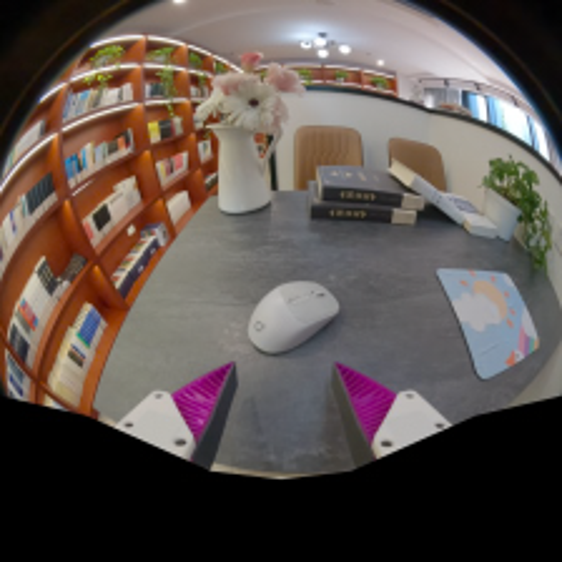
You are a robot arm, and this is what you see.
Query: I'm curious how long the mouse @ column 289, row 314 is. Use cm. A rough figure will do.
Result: I'd say 10 centimetres.
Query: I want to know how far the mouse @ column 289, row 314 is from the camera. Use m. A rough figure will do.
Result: Roughly 0.22 metres from the viewpoint.
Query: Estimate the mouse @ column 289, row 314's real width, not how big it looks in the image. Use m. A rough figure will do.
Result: The mouse @ column 289, row 314: about 0.06 metres.
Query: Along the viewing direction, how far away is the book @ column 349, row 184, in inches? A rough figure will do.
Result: Close to 16 inches.
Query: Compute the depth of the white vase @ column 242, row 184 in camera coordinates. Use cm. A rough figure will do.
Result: 44 centimetres or so.
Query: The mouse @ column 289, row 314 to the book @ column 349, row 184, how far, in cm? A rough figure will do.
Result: It comes to 33 centimetres.
